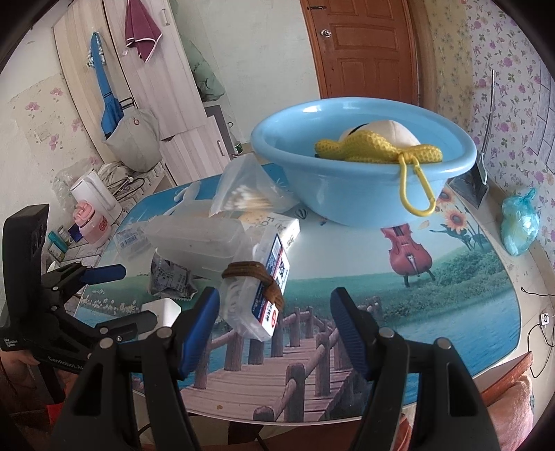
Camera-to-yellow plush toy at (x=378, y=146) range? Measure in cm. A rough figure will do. 12 centimeters
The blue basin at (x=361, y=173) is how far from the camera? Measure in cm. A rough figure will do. 12 centimeters
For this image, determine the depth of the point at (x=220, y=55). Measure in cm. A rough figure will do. 110 centimeters
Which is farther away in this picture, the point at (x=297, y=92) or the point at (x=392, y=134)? the point at (x=297, y=92)
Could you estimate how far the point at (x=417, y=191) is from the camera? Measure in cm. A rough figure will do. 14 centimeters
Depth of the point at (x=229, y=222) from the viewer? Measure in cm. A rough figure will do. 17 centimeters
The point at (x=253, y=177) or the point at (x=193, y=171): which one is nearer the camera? the point at (x=253, y=177)
